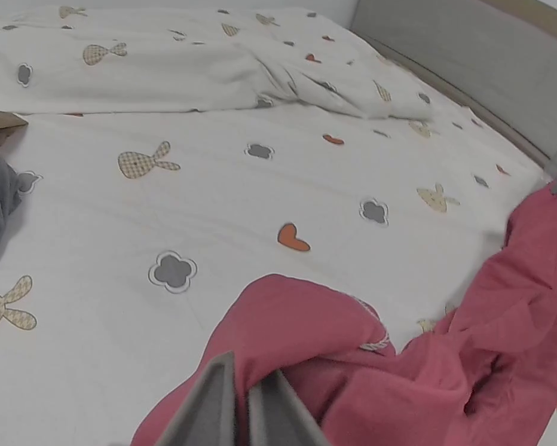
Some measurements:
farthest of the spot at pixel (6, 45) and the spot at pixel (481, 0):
The spot at pixel (481, 0).
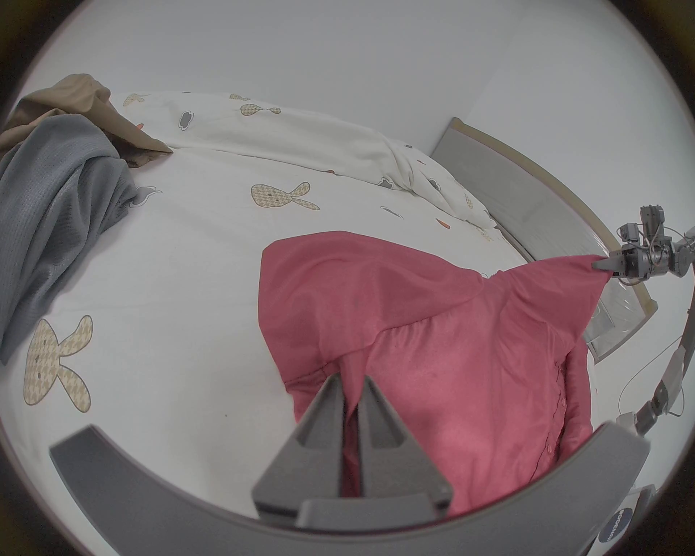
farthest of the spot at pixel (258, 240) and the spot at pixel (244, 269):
The spot at pixel (258, 240).
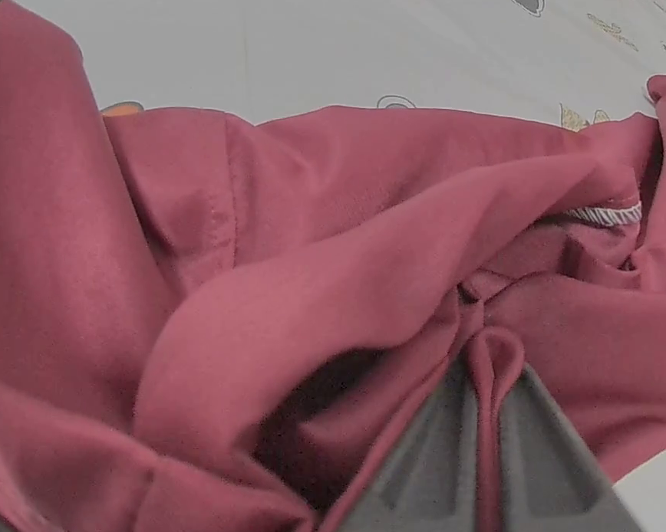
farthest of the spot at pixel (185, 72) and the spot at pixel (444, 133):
The spot at pixel (185, 72).
